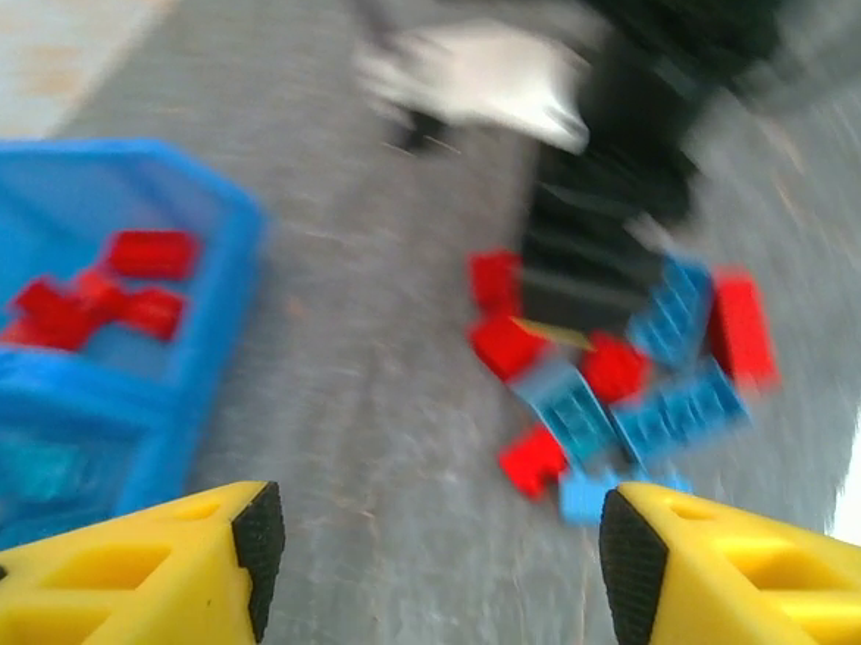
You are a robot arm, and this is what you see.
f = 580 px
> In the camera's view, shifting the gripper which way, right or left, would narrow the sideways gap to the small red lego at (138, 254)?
left
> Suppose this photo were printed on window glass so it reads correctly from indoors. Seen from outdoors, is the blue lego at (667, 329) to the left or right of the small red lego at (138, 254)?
left
